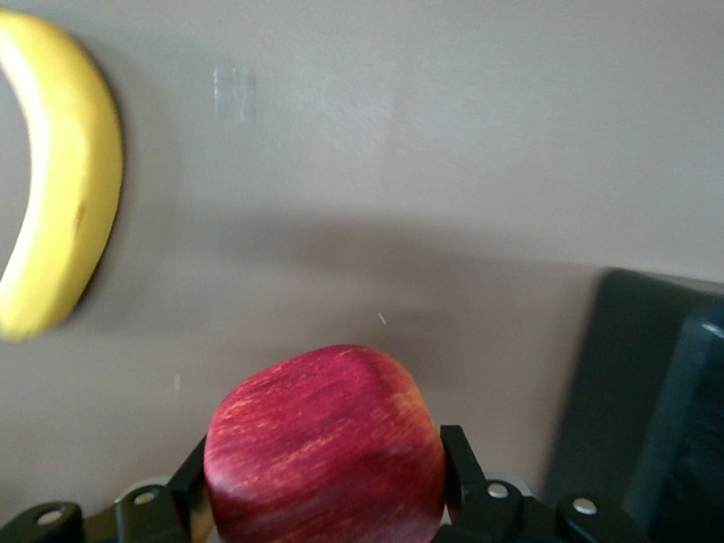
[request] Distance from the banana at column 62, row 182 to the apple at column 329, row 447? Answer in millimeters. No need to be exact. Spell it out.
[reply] two hundred eighteen millimetres
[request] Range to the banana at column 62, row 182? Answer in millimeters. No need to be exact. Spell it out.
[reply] two hundred thirty-eight millimetres
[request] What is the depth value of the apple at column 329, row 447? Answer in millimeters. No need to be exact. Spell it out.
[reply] one hundred twenty-two millimetres
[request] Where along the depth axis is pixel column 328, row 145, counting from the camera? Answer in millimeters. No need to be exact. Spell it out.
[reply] two hundred sixty-two millimetres
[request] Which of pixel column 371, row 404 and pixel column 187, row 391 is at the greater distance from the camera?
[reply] pixel column 187, row 391
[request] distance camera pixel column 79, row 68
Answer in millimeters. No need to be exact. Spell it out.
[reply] two hundred thirty-five millimetres
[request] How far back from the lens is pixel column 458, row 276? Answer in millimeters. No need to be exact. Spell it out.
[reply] two hundred seventy-nine millimetres
